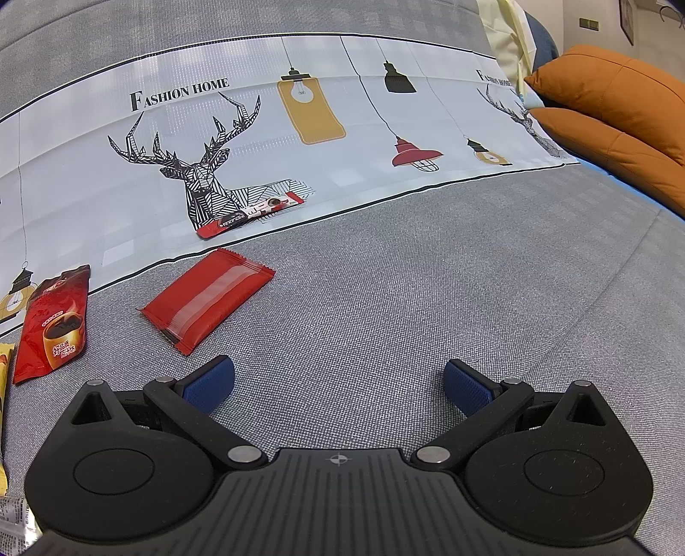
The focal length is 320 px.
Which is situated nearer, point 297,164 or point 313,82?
point 297,164

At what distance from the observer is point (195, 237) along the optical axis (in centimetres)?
25.5

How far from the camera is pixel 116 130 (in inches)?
10.69

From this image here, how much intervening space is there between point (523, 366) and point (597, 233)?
0.24m

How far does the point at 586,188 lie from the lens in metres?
0.37

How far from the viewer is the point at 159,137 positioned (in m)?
0.29

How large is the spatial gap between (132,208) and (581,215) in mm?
495

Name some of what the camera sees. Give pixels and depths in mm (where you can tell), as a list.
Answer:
- yellow packet [4, 377]
- flat red snack packet [206, 306]: 180 mm

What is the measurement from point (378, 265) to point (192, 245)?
15.1 cm

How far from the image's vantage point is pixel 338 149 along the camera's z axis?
1.166 ft

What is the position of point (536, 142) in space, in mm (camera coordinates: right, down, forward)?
(383, -281, 493)

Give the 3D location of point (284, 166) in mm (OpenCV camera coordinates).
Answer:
(-60, -131, 330)

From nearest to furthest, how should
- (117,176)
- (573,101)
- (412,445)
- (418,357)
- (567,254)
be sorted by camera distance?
(412,445) < (418,357) < (567,254) < (117,176) < (573,101)

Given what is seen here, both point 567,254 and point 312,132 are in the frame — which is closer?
point 567,254

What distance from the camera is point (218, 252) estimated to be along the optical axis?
0.22m

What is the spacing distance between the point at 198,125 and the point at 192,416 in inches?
13.73

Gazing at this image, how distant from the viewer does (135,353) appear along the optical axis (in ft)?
0.51

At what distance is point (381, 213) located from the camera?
27.8cm
